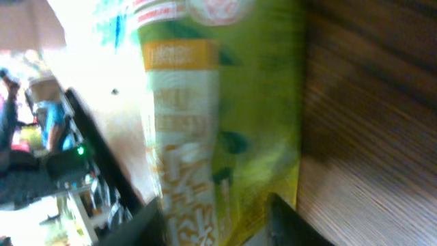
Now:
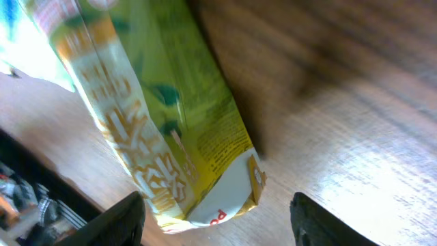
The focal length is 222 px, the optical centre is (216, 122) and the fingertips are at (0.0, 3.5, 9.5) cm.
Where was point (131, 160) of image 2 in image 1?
[172, 203]
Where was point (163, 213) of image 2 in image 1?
out of view
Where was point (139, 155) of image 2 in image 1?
[182, 200]
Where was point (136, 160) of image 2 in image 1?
[176, 204]
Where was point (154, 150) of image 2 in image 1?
[199, 198]
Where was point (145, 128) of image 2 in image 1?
[200, 171]
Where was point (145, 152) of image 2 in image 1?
[189, 197]
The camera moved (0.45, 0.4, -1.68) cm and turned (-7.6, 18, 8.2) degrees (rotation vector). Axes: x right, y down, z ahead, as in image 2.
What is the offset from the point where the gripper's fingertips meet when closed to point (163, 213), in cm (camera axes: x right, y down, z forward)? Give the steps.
Match in image 1: out of view, so can't triangulate
Estimated depth ≈ 9.2 cm
Right of the camera = (x - centre x) · depth / focal length = (163 - 216) · 9.2 / 222 = -2.2 cm
Down from the camera = (y - centre y) · depth / focal length = (213 - 122) · 9.2 / 222 = 3.8 cm
Offset = (right, down, depth) - fingertips = (-2.2, 3.8, 9.2) - (0.0, 3.5, 9.5) = (-2.2, 0.3, -0.3) cm
Would closing now pinch that exact spot? maybe
